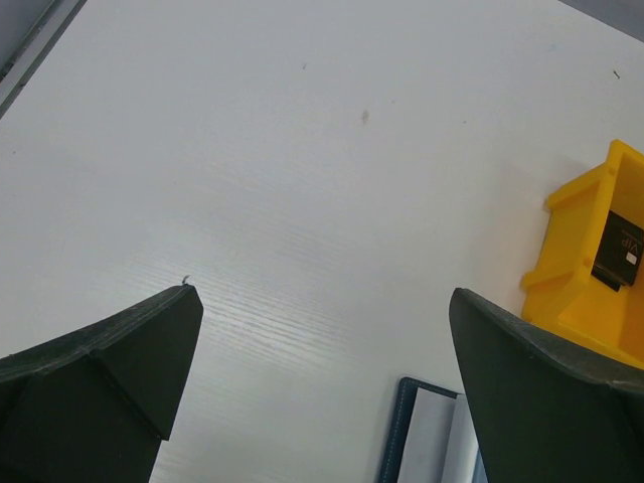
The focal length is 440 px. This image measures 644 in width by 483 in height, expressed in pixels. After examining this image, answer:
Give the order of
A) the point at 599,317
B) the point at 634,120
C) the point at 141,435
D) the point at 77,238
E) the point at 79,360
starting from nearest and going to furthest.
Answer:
1. the point at 79,360
2. the point at 141,435
3. the point at 77,238
4. the point at 599,317
5. the point at 634,120

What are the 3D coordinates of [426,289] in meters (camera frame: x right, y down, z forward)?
(0.088, 0.041, 0.367)

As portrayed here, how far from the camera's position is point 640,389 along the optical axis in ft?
0.203

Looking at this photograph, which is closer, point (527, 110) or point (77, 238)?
point (77, 238)

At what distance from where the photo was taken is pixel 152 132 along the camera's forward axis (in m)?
0.360

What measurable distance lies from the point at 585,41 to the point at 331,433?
1.690 feet

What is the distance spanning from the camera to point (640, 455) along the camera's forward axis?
53 mm

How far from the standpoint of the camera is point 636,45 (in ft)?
1.698

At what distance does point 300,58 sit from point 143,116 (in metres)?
0.151

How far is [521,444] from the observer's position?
0.289 feet

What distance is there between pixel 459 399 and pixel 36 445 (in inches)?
12.84

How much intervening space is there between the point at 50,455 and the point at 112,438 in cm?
2.0

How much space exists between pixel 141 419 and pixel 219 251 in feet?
0.785

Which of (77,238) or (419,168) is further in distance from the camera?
(419,168)

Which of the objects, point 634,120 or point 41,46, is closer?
point 41,46

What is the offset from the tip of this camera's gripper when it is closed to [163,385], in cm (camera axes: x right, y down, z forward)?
(-4.4, 2.1, -2.9)

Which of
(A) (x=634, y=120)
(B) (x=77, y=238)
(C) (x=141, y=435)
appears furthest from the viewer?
(A) (x=634, y=120)

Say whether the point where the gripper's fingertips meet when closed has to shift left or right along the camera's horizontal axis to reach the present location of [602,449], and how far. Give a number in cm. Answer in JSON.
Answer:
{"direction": "right", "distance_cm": 4.0}

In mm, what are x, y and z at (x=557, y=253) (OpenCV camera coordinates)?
(204, 10, 369)

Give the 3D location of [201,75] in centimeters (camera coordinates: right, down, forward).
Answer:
(-10.4, -14.4, 38.4)

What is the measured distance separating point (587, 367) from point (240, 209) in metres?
0.304

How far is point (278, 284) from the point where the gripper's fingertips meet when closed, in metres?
0.197

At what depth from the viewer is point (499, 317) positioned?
0.107m

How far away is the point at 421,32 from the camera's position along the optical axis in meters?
0.451

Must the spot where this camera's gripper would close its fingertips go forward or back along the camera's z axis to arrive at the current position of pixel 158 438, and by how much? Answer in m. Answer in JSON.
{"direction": "back", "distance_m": 0.032}

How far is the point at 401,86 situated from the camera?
1.396 ft

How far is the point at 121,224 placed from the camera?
333mm
